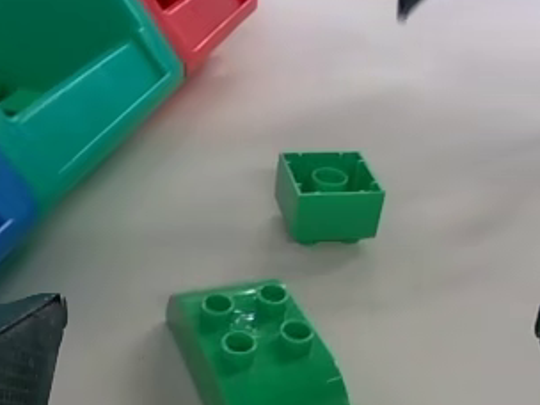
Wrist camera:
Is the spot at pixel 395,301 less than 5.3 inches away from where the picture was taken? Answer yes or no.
No
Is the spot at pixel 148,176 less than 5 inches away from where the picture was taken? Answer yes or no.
No
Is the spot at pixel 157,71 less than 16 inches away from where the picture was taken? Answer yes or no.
Yes
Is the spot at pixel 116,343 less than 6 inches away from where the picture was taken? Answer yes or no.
No
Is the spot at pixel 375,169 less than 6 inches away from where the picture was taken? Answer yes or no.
No
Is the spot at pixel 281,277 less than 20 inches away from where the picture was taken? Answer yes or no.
Yes
